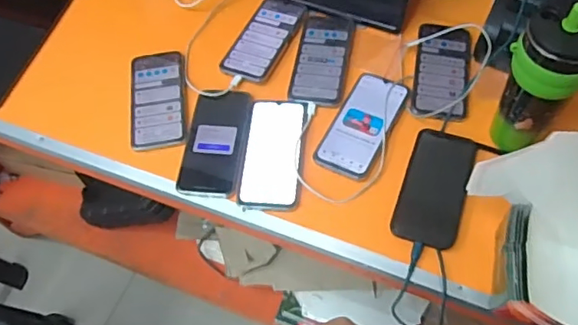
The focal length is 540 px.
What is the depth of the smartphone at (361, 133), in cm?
75.9
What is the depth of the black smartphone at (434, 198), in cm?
71.2
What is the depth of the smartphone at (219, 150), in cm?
75.4
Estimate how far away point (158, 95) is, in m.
0.797
